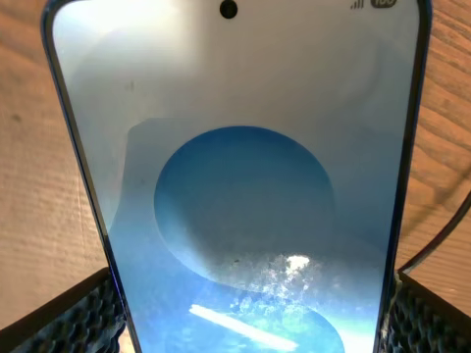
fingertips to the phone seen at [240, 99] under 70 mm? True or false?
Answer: true
